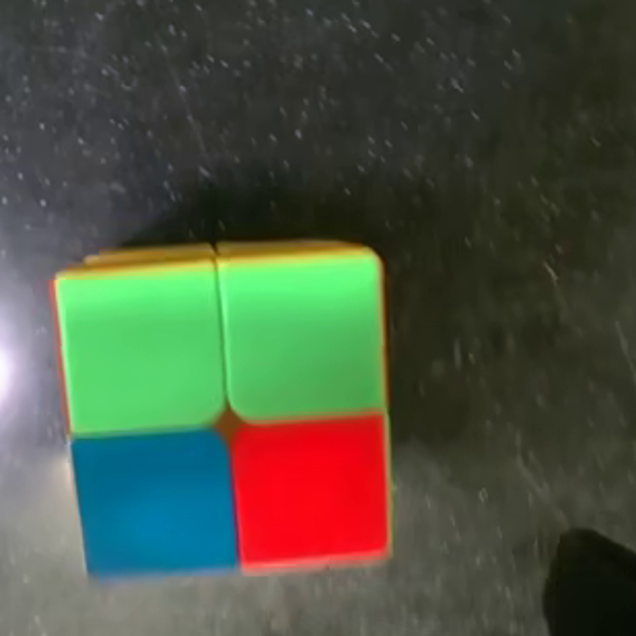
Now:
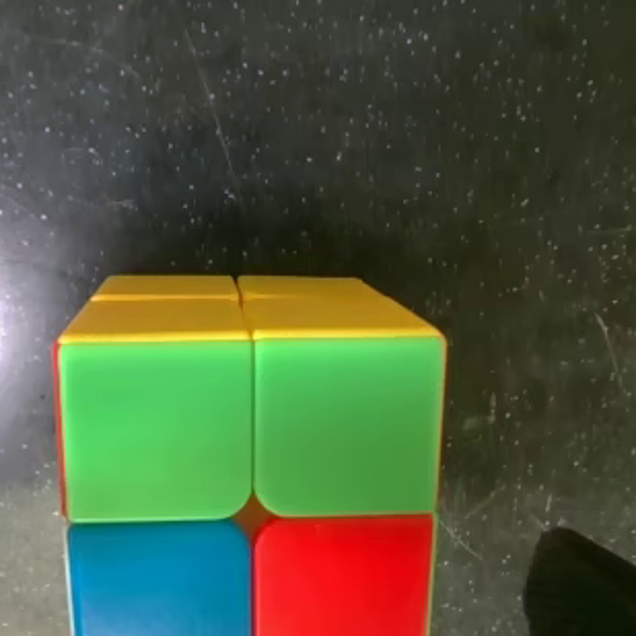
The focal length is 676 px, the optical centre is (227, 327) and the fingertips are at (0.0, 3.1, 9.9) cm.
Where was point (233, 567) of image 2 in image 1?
[214, 469]
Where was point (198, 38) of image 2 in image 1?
[168, 38]
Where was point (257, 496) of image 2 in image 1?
[229, 402]
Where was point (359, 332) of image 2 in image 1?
[308, 254]
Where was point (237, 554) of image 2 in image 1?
[218, 459]
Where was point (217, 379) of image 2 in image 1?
[188, 300]
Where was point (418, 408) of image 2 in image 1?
[361, 315]
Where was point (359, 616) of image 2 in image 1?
[326, 508]
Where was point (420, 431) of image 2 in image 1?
[365, 335]
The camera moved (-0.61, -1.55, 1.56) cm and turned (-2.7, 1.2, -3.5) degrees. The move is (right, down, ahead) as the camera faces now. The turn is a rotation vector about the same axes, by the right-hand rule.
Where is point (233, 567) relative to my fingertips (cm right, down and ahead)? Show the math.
Same point in image 1: (214, 469)
Lens distortion: small
Without the rotation = (214, 469) rotated by (2.7, -1.2, 3.5) degrees = (192, 435)
Parallax in y = 435 - 567 = -132 px
Pixels from centre = 435 - 327 = 108 px
Depth = (focal length · move down - pixels from centre · move ahead) / parallax = (676 · (-1.55) - 108 · 1.56) / (-132) = (-1047.8 - 168.48) / (-132) = -1216.28 / (-132) = 9.2 cm
Right of the camera = (x - centre x) · depth / focal length = (233 - 227) · 9.2 / 676 = 0.1 cm
Down from the camera = (y - centre y) · depth / focal length = (567 - 327) · 9.2 / 676 = 3.3 cm
From the fingertips = (right, down, depth) - fingertips = (0.1, 3.3, 9.2) - (0.0, 3.1, 9.9) = (0.1, 0.2, -0.7) cm
Between the fingers? yes
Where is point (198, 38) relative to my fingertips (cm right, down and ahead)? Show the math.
Same point in image 1: (168, 38)
Lens distortion: small
Without the rotation = (168, 38) rotated by (2.7, -1.2, 3.5) degrees = (171, -5)
Parallax in y = -5 - 38 = -43 px
Pixels from centre = -5 - 327 = -332 px
Depth = (focal length · move down - pixels from centre · move ahead) / parallax = (676 · (-1.55) - (-332) · 1.56) / (-43) = (-1047.8 - (-517.92)) / (-43) = -529.88 / (-43) = 12.3 cm
Right of the camera = (x - centre x) · depth / focal length = (198 - 227) · 12.3 / 676 = -0.5 cm
Down from the camera = (y - centre y) · depth / focal length = (38 - 327) · 12.3 / 676 = -5.3 cm
From the fingertips = (right, down, depth) - fingertips = (-0.5, -5.3, 12.3) - (0.0, 3.1, 9.9) = (-0.5, -8.4, 2.4) cm
Between the fingers? no
